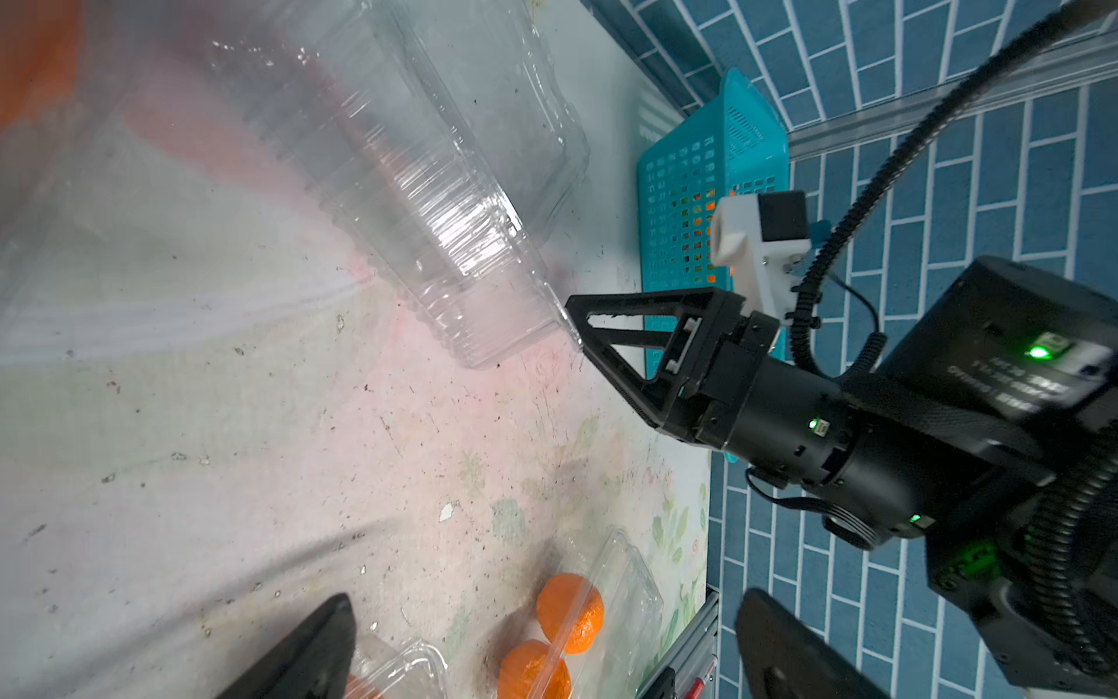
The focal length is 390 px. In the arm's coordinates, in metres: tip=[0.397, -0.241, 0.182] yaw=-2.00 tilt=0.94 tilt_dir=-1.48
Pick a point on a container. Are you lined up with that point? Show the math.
Container: pixel (328, 71)
Where the gripper would land, going straight down: (301, 466)
Offset right in the picture ~ 0.017 m
Offset up in the picture ~ 0.193 m
Picture right, in the arm's axes = (cos(yaw), sin(yaw)) = (cos(-2.00), sin(-2.00)) = (-0.416, -0.909)
Picture up, in the arm's axes = (-sin(yaw), cos(yaw)) = (0.909, -0.416)
Move = offset right * picture right + offset up * picture up = 0.017 * (-0.416, -0.909) + 0.193 * (0.909, -0.416) = (0.168, -0.096) m
Goal = tip + move = (0.397, -0.241) + (0.168, -0.096) = (0.565, -0.337) m
Distance to move = sqrt(0.168**2 + (-0.096)**2) = 0.193 m
Lined up (within 0.02 m)? 0.193 >= 0.02, so no
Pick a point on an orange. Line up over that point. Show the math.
Orange: pixel (561, 593)
Where the gripper would land, going straight down: (301, 466)
Offset right in the picture ~ 0.182 m
Offset up in the picture ~ -0.136 m
Picture right, in the arm's axes = (cos(yaw), sin(yaw)) = (cos(-2.00), sin(-2.00)) = (-0.416, -0.909)
Picture up, in the arm's axes = (-sin(yaw), cos(yaw)) = (0.909, -0.416)
Move = offset right * picture right + offset up * picture up = 0.182 * (-0.416, -0.909) + (-0.136) * (0.909, -0.416) = (-0.199, -0.109) m
Goal = tip + move = (0.397, -0.241) + (-0.199, -0.109) = (0.198, -0.350) m
Distance to move = sqrt((-0.199)**2 + (-0.109)**2) = 0.227 m
Lined up before the move (within 0.02 m)? 0.227 >= 0.02, so no
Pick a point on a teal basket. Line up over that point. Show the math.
Teal basket: pixel (724, 154)
Where the gripper would land, going straight down: (301, 466)
Offset right in the picture ~ 0.316 m
Offset up in the picture ~ 0.224 m
Picture right, in the arm's axes = (cos(yaw), sin(yaw)) = (cos(-2.00), sin(-2.00)) = (-0.416, -0.909)
Picture up, in the arm's axes = (-sin(yaw), cos(yaw)) = (0.909, -0.416)
Move = offset right * picture right + offset up * picture up = 0.316 * (-0.416, -0.909) + 0.224 * (0.909, -0.416) = (0.072, -0.380) m
Goal = tip + move = (0.397, -0.241) + (0.072, -0.380) = (0.469, -0.621) m
Distance to move = sqrt(0.072**2 + (-0.380)**2) = 0.387 m
Lined up before the move (within 0.02 m)? 0.387 >= 0.02, so no
